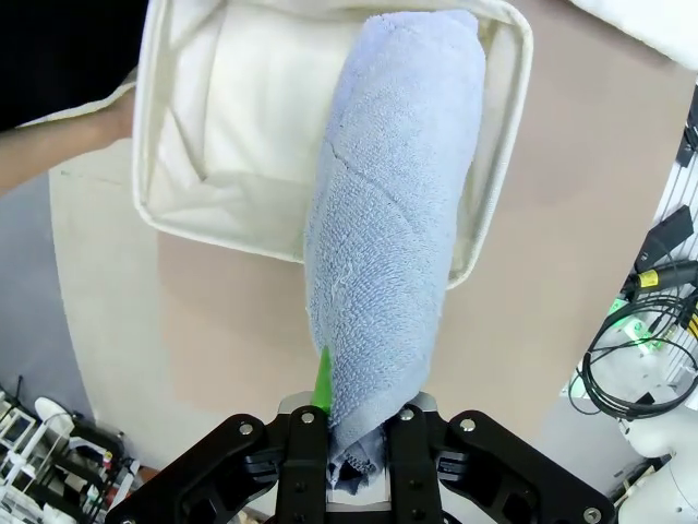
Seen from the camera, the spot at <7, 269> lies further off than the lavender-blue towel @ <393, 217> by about 146.7 cm.
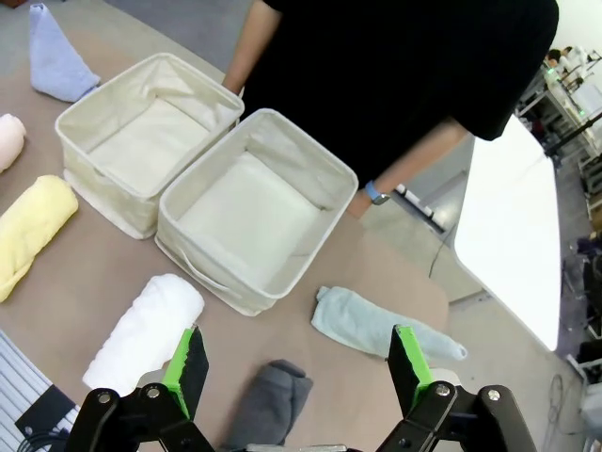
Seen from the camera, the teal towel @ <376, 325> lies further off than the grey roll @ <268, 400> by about 8.3 cm.
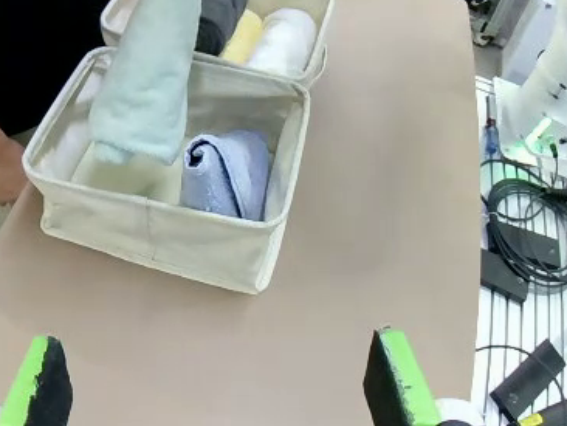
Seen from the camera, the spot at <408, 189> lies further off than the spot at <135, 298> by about 17.1 cm.
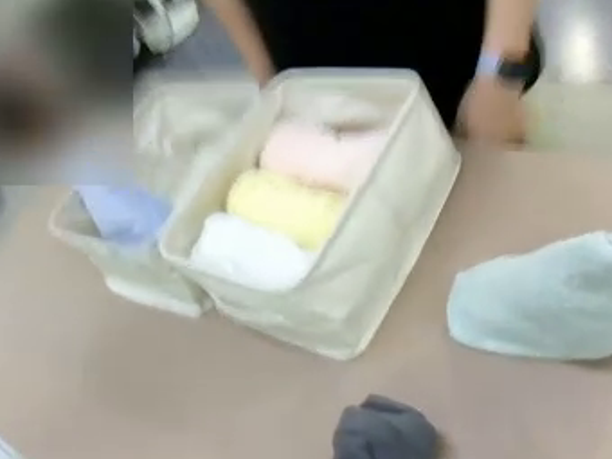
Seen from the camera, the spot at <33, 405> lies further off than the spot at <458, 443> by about 28.5 cm.
